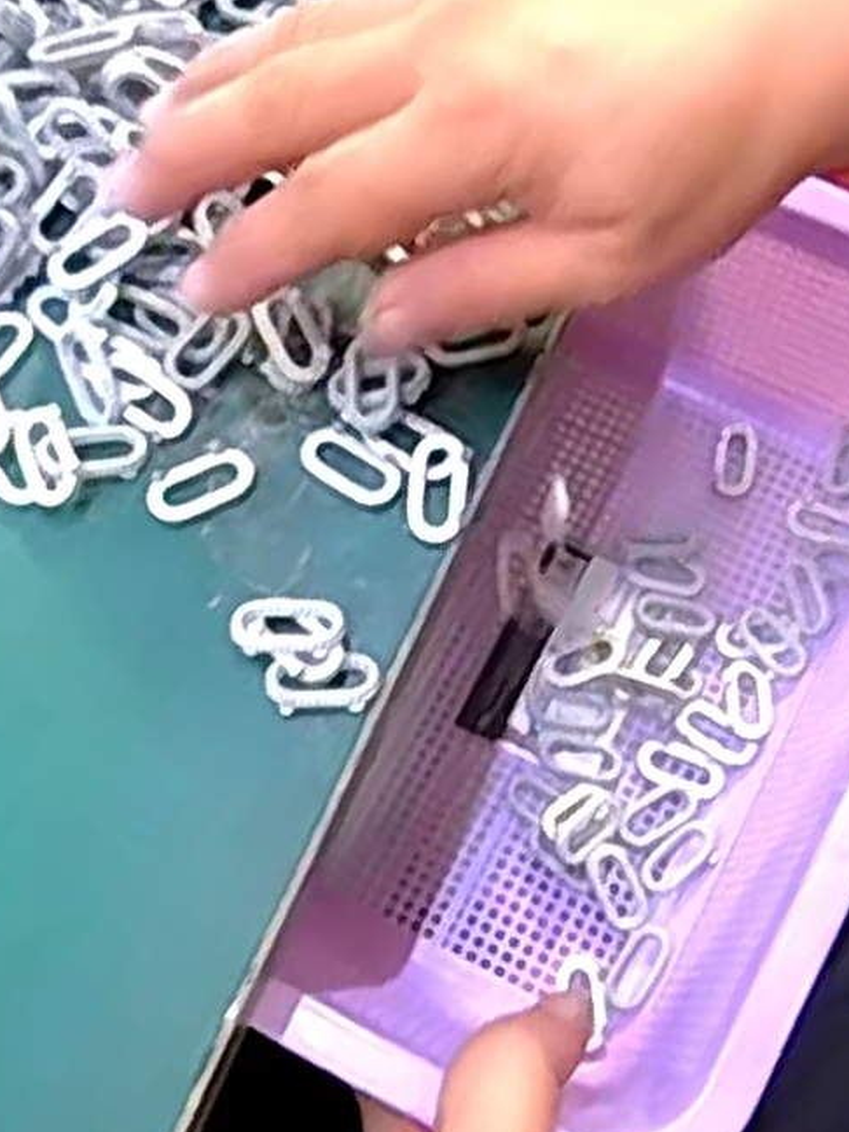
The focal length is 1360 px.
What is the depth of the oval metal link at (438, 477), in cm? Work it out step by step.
Edge pixels: (443, 432), (431, 545)
Physical size ≈ 2.6 cm
Size in pixels = sqrt((443 - 431)^2 + (545 - 432)^2) = 114 px
Distance = focal length * physical size / size in pixels = 1360 * 2.6 / 114 = 31.0 cm
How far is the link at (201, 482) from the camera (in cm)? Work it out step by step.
Edge pixels: (146, 508), (254, 464)
Physical size ≈ 2.7 cm
Size in pixels = sqrt((254 - 146)^2 + (508 - 464)^2) = 117 px
Distance = focal length * physical size / size in pixels = 1360 * 2.7 / 117 = 31.4 cm
